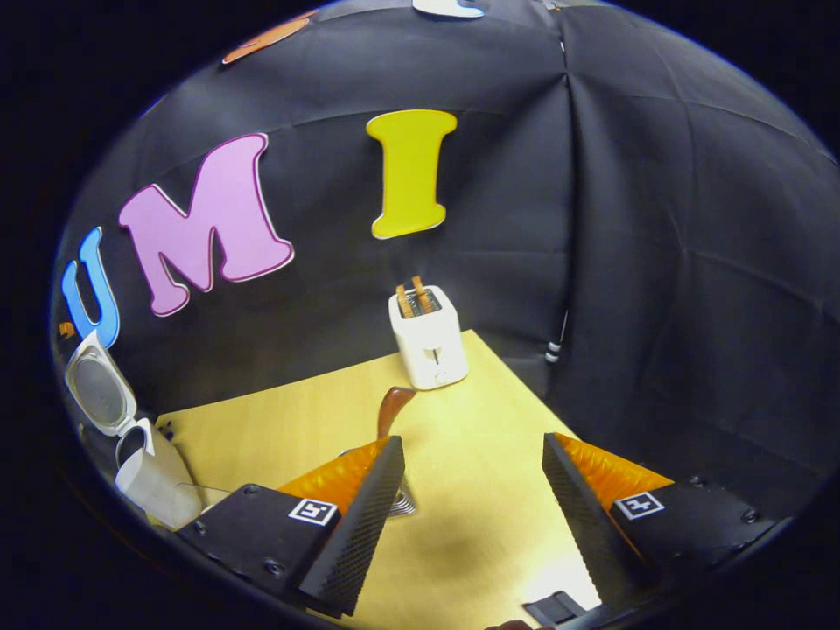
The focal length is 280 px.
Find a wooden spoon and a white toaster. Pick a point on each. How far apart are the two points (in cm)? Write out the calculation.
Wooden spoon: pixel (393, 408), depth ≈ 30.7 cm
White toaster: pixel (429, 344), depth ≈ 52.0 cm
Offset in the image plane ≈ 7.0 cm
Depth offset = 52.0 - 30.7 = 21.3 cm
Straight-line distance = √(offset in the image plane² + depth offset²) = √(7.0² + 21.3²) = 22.4 cm
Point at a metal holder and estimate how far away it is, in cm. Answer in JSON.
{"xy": [402, 503], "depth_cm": 28.9}
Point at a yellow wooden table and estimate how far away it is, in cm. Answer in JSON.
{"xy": [477, 526], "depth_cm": 29.1}
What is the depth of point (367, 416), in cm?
51.9
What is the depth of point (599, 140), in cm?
44.2
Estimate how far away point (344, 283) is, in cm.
55.2
